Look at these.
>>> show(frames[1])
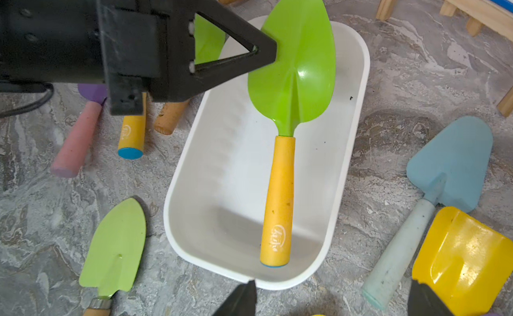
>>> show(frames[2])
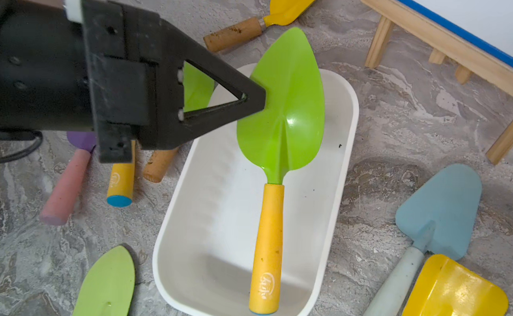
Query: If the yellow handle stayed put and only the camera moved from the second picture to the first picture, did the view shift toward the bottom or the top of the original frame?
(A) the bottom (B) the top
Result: A
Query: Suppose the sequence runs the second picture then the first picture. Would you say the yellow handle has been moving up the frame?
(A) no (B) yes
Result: B
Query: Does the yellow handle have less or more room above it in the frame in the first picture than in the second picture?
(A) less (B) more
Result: A
